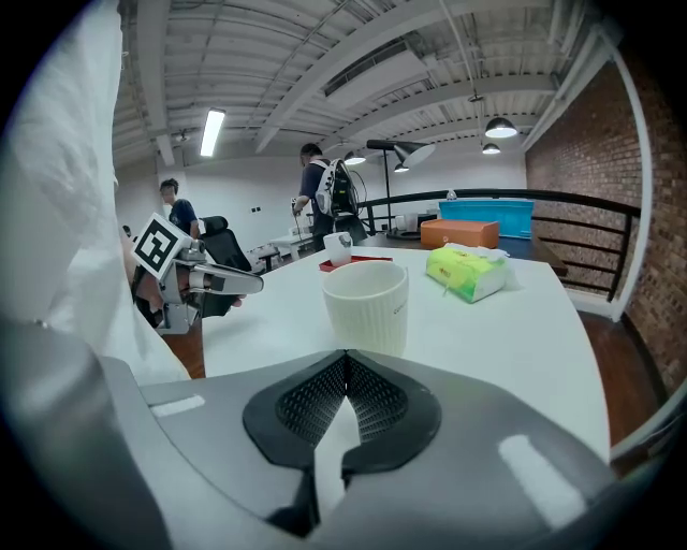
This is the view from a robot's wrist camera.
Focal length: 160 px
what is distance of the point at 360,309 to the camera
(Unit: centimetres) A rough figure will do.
13 centimetres
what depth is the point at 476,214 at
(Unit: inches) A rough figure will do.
21 inches
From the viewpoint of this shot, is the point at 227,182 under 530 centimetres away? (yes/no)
Yes
